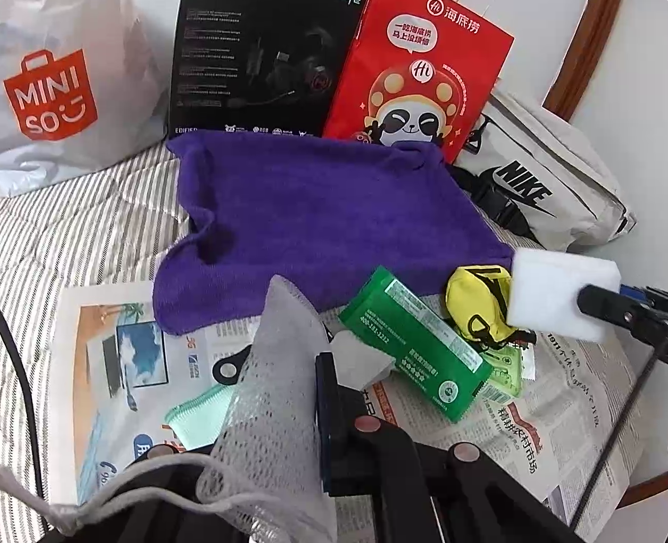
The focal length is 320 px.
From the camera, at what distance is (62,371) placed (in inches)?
5.94

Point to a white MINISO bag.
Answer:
(50, 76)

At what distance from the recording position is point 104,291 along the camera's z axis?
20.1 centimetres

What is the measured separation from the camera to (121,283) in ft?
0.689

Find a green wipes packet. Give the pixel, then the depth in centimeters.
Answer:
[418, 341], 22.6 centimeters

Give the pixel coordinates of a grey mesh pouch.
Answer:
(273,409)

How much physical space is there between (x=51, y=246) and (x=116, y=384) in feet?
0.523

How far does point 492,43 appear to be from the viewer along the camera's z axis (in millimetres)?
335

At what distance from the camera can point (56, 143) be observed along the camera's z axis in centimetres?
21.0

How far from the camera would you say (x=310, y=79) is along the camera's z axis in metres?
0.349

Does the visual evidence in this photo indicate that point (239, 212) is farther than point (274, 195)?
No

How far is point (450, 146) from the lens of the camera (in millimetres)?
470

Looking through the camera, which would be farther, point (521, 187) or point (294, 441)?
point (521, 187)

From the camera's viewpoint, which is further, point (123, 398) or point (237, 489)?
point (123, 398)

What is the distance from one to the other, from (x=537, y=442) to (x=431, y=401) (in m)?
0.120

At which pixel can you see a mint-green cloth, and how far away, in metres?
[200, 414], 0.167 metres

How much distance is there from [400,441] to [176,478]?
0.196 feet

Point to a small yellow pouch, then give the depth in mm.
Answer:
(478,304), 243 mm

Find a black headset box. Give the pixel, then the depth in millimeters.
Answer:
[263, 50], 301 millimeters

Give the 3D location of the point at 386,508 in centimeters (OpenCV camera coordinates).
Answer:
(1.2, 4.9, 5.2)

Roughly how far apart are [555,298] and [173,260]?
0.256 metres

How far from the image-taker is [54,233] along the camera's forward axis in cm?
21.4

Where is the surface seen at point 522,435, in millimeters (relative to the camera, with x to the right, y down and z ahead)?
(165, 138, 213)
